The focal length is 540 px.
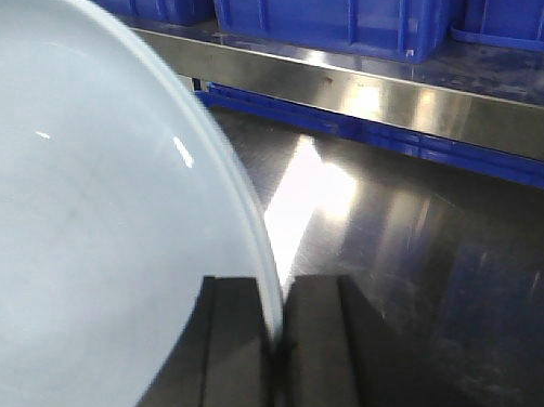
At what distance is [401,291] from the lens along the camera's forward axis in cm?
48.0

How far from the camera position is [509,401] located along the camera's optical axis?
390mm

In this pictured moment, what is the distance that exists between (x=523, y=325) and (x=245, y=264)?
38.1 centimetres

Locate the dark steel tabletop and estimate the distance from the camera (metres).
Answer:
(449, 281), 0.481 metres

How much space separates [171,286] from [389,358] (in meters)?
0.07

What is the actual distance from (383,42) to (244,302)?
0.61m

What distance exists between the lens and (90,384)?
0.15m

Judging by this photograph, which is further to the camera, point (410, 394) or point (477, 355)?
point (477, 355)

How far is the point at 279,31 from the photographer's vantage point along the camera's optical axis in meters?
0.74

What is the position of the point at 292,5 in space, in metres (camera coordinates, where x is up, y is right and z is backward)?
(0.265, 0.027, -0.703)

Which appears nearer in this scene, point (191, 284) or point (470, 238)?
point (191, 284)

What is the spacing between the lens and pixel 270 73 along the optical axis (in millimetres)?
715

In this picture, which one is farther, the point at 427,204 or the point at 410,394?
the point at 427,204

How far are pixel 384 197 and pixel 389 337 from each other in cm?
50.7

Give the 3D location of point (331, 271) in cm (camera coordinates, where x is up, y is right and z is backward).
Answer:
(-6.4, 5.6, -51.3)

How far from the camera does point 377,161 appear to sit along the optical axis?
2.107 ft

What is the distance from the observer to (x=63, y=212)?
14.9 cm

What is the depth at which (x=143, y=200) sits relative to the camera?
139mm

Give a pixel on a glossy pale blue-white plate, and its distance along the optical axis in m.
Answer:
(59, 218), 0.150 m
